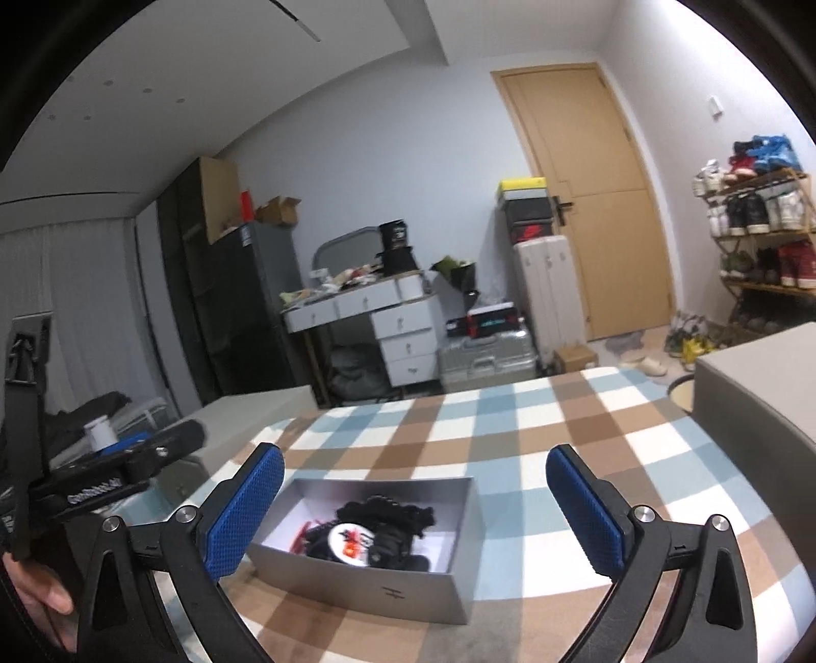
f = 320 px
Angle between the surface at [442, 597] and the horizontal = 87°
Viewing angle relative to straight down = 82°
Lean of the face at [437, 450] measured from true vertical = 90°
